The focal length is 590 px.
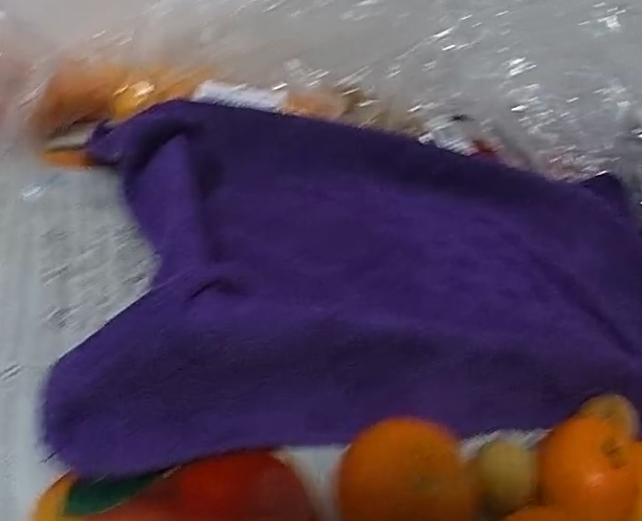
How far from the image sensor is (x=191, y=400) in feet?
0.522

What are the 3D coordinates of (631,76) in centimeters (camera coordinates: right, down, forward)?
(25.5, -16.7, 42.1)

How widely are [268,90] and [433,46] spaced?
0.155 metres

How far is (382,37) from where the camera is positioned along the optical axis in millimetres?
451

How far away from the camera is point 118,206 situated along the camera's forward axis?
0.916 feet

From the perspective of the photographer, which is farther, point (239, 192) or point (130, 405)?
point (239, 192)

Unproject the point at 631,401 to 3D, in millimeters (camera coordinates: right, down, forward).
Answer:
(138, 51, 227)

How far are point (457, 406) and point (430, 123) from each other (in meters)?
0.276

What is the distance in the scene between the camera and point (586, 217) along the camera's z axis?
0.421 m

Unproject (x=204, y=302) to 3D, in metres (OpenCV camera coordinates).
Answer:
(-0.033, 0.012, 0.165)

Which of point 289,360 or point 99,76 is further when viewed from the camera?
point 99,76

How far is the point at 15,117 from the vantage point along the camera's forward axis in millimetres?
285

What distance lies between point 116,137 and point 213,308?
6.58 inches

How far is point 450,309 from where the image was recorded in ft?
0.893

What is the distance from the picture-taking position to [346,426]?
0.184 m

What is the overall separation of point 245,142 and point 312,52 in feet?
0.447

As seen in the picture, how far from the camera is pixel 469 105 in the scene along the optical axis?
1.465 feet

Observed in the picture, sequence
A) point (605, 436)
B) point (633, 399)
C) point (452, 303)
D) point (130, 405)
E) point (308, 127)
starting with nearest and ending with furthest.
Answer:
point (130, 405) < point (605, 436) < point (633, 399) < point (452, 303) < point (308, 127)

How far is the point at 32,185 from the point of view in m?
0.279

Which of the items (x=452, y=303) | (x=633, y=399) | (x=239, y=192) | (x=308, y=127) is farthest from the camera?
(x=308, y=127)

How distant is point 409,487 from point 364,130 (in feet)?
0.869

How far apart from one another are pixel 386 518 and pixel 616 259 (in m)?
0.338

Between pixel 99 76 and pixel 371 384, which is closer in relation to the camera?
pixel 371 384
